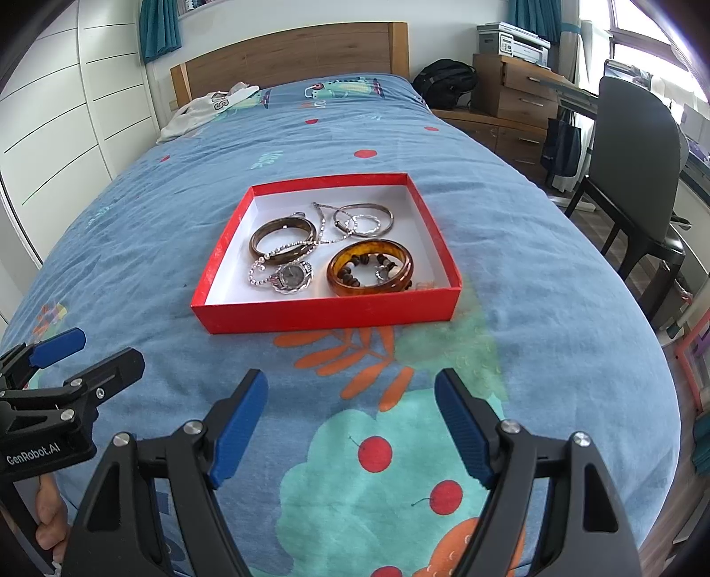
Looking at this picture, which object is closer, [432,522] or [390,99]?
[432,522]

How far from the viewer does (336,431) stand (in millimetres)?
159

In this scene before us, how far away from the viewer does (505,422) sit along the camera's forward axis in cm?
7.0

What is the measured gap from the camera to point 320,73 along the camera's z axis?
1237 mm

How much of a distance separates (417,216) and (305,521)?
0.959ft

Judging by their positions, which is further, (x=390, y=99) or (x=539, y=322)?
(x=390, y=99)

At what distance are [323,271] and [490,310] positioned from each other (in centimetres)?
15.2

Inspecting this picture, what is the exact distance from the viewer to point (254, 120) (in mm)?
834

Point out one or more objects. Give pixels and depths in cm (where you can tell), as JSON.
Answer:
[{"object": "black backpack", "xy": [448, 80], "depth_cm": 108.7}, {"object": "silver watch", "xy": [293, 275], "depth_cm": 24.3}, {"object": "brown bangle", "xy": [278, 255]}, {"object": "red box", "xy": [329, 315], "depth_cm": 19.5}, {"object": "dark chair", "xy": [635, 147]}, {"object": "silver chain", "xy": [321, 220]}]

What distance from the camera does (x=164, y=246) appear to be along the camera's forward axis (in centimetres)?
30.7

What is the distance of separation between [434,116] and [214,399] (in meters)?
1.06

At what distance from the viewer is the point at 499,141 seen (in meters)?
1.25

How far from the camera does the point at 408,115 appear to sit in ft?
2.41

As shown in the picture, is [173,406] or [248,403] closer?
[248,403]

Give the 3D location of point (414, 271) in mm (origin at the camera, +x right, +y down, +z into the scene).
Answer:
(57, -25, 243)

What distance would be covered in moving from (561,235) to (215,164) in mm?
666

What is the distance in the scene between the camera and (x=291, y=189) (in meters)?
0.32

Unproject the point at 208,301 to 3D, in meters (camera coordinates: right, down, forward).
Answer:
(-0.120, 0.002, 0.209)
